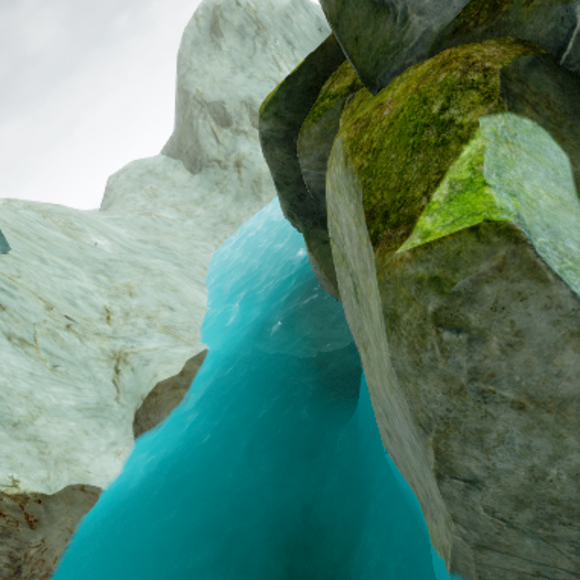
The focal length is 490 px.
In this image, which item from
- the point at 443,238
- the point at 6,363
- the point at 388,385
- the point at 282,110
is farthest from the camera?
the point at 6,363

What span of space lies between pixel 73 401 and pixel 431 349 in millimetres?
16386

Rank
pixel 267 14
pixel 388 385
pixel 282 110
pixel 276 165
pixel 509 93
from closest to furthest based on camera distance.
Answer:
pixel 509 93
pixel 388 385
pixel 282 110
pixel 276 165
pixel 267 14

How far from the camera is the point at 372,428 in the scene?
13154mm

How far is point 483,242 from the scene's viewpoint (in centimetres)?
402

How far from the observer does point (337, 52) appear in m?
10.6

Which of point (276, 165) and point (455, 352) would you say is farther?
point (276, 165)

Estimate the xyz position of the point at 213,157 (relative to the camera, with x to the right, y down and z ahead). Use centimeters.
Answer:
(-575, -962, 3832)

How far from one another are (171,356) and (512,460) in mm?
15692

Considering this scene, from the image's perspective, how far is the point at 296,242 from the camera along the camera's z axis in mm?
33759

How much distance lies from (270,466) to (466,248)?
1328 cm

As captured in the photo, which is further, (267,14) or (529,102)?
(267,14)

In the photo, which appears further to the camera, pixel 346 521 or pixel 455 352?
pixel 346 521

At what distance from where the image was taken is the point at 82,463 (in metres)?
15.7

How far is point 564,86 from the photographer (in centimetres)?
484

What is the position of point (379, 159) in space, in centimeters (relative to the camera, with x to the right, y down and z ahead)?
(94, -133, 539)

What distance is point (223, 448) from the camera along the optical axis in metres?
16.1

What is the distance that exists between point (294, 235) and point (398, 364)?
2937cm

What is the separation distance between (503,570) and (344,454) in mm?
8573

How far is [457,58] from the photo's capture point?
202 inches

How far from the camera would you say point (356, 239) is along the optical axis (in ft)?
20.2

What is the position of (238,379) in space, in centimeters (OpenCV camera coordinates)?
(-208, 368, 1912)

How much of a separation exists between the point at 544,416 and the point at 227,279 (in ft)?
86.3
